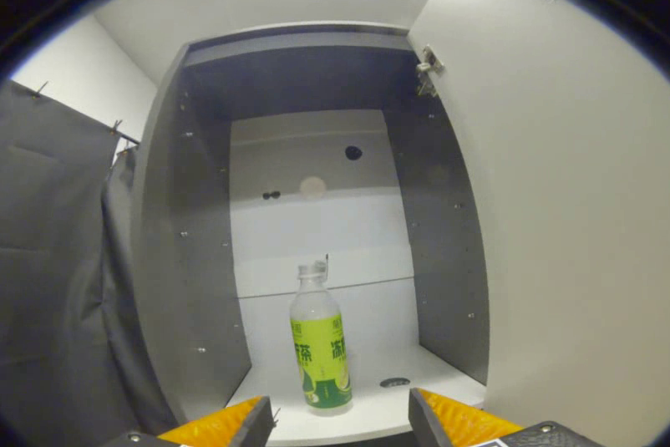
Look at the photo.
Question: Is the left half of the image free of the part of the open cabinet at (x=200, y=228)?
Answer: No.

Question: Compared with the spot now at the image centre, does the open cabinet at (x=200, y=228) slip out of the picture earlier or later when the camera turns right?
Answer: Earlier.

